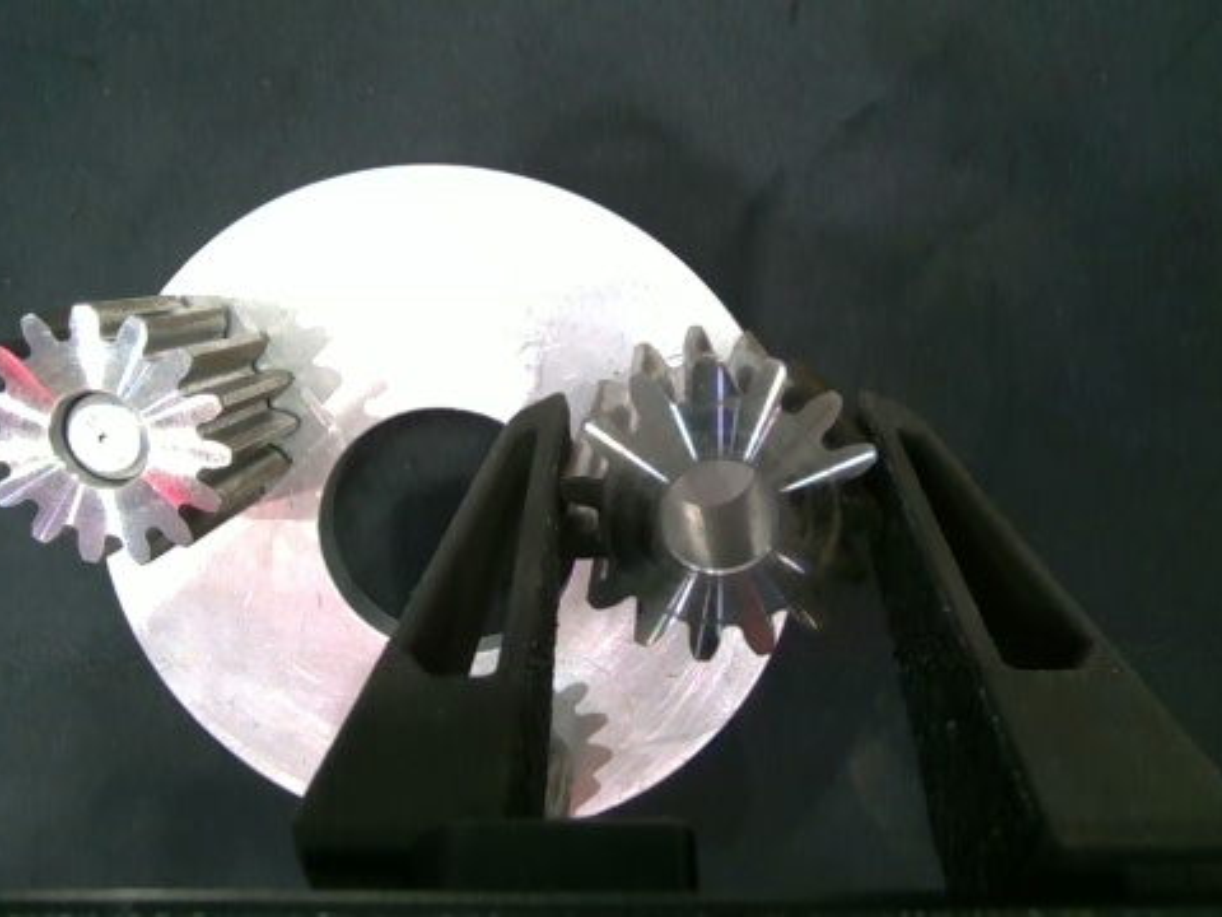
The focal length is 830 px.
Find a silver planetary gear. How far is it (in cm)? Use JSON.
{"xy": [143, 424], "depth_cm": 12.7}
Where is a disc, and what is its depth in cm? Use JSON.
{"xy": [464, 294], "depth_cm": 14.8}
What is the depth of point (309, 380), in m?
0.153
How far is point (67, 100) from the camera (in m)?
0.150
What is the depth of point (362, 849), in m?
0.064
